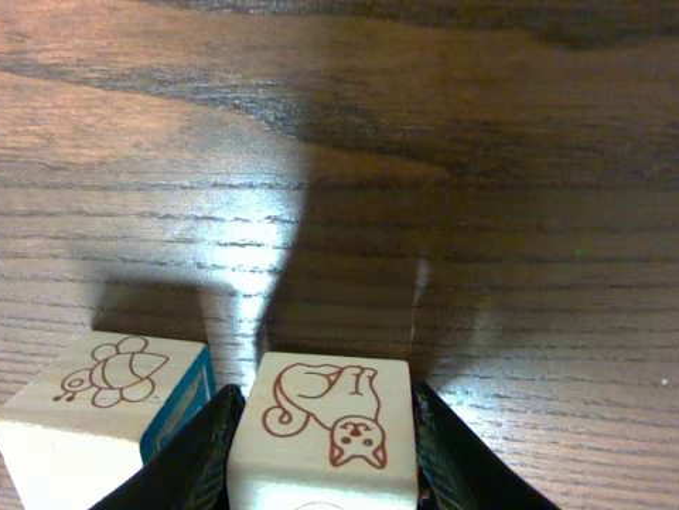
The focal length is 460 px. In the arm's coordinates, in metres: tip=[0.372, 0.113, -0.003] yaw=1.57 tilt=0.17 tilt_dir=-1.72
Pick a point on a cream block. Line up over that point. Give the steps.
Cream block: at (323, 452)
Where the gripper would land: (323, 392)
Gap right in the image ≈ 0.005 m
Gap up in the image ≈ 0.011 m, ignoring height (the point only appears below the landing spot because of the viewpoint)
Image right, in the arm's axes = (cos(yaw), sin(yaw)) = (cos(1.57), sin(1.57)) = (0.001, 1.000)
Image up, in the arm's axes = (-sin(yaw), cos(yaw)) = (-1.000, 0.001)
Move = gap right × image right + gap up × image up = 0.005 × (0.001, 1.000) + 0.011 × (-1.000, 0.001) = (-0.011, 0.005) m
Goal = tip + move = (0.372, 0.113) + (-0.011, 0.005) = (0.361, 0.118) m
Length of the move = √((-0.011)² + 0.005²) = 0.012 m
Lined up before moving (within 0.02 m)? 0.012 < 0.02, so yes
